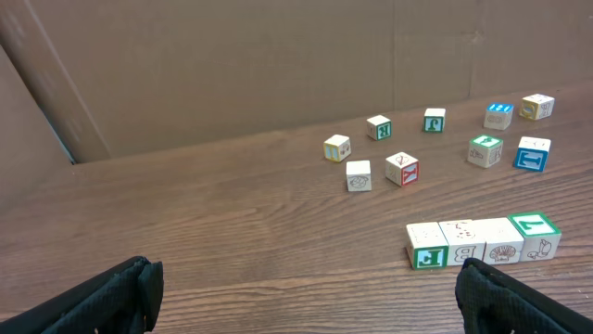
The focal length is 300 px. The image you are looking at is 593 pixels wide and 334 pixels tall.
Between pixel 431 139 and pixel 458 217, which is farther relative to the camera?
pixel 431 139

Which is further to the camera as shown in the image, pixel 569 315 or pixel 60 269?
pixel 60 269

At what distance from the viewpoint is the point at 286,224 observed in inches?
14.47

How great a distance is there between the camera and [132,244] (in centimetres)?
38.8

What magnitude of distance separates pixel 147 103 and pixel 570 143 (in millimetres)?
721

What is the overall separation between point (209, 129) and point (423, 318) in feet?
1.76

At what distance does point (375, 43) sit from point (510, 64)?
0.26 meters

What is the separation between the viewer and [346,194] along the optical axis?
15.67 inches

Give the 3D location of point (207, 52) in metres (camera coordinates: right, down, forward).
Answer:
(-0.169, -0.216, 0.563)

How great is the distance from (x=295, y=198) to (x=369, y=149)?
6.23 inches

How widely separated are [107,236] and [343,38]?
492mm

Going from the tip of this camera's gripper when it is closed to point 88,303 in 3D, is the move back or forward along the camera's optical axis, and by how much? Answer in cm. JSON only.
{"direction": "back", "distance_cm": 2.5}

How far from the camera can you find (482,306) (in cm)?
7.6

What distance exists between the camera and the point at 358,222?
34.9 cm

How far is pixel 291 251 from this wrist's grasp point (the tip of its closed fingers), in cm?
23.9

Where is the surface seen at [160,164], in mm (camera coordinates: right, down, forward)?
(-266, -6, 585)

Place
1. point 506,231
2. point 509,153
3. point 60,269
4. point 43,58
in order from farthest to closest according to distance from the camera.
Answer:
point 43,58, point 509,153, point 60,269, point 506,231

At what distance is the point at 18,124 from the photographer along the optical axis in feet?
1.93

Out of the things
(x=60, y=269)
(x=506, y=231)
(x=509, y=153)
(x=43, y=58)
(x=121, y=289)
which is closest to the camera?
(x=121, y=289)

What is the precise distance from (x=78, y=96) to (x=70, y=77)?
0.132 feet

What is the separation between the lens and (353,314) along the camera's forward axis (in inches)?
9.96

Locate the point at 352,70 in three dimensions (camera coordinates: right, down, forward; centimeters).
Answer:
(10.4, -18.4, 56.9)

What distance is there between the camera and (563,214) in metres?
0.30

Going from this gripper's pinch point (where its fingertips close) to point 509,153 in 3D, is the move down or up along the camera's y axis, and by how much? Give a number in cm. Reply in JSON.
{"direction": "up", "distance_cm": 5.3}

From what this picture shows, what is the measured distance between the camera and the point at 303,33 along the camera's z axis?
54.0 centimetres

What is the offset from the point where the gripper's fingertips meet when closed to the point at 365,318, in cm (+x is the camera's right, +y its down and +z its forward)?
(5.7, 9.1, 15.3)

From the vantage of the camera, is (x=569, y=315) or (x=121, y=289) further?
(x=121, y=289)
